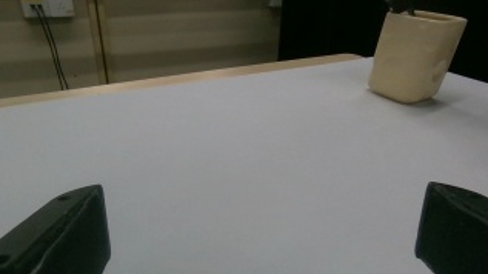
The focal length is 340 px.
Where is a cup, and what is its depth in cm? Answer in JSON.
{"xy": [416, 56], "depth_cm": 42.8}
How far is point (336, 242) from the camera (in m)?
0.234
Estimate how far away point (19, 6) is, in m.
1.185
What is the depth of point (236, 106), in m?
0.423
